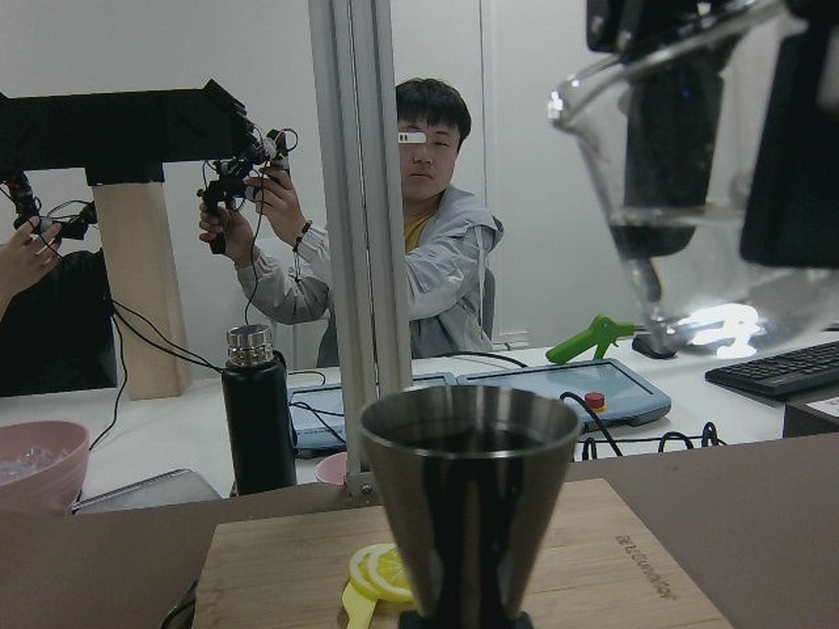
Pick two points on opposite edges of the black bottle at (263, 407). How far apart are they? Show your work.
Actual size ≈ 6.8 cm
Edge pixels: (226, 412), (288, 405)
Apparent size = √((288 - 226)² + (412 - 405)²) = 62 px
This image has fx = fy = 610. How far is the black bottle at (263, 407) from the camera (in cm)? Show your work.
Depth = focal length × actual size / apparent size = 610 × 6.8 / 62 = 66.9 cm
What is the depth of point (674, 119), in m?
0.166
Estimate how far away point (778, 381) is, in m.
0.971
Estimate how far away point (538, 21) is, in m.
2.345
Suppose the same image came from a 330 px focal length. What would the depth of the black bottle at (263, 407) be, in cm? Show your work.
Depth = focal length × actual size / apparent size = 330 × 6.8 / 62 = 36.2 cm
